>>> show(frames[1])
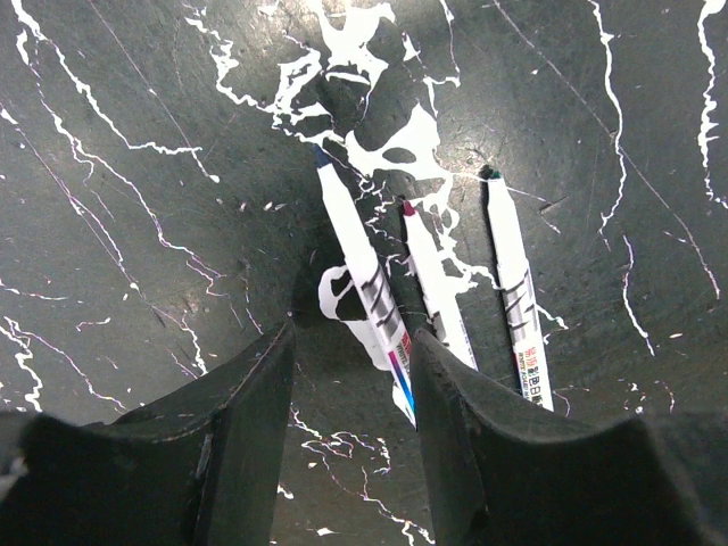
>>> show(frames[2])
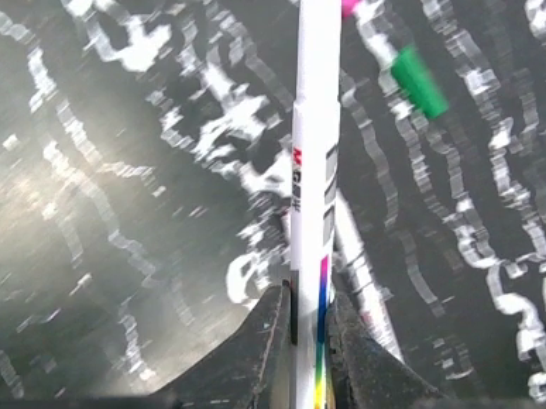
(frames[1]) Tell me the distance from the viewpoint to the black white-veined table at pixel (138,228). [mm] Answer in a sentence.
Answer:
The distance from the camera to the black white-veined table at pixel (138,228) is 140 millimeters.
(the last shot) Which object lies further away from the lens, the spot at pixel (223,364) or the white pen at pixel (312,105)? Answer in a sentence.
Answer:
When the spot at pixel (223,364) and the white pen at pixel (312,105) are compared by camera distance, the farther is the white pen at pixel (312,105).
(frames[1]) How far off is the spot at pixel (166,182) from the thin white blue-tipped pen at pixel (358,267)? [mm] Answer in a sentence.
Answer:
The estimated distance from the spot at pixel (166,182) to the thin white blue-tipped pen at pixel (358,267) is 65 millimeters.
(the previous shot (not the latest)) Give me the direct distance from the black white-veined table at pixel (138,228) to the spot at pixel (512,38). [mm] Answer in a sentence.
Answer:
Taking depth into account, the black white-veined table at pixel (138,228) and the spot at pixel (512,38) are 124 millimeters apart.
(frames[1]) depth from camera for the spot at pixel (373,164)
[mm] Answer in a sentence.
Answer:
The camera sees the spot at pixel (373,164) at a depth of 134 millimeters.
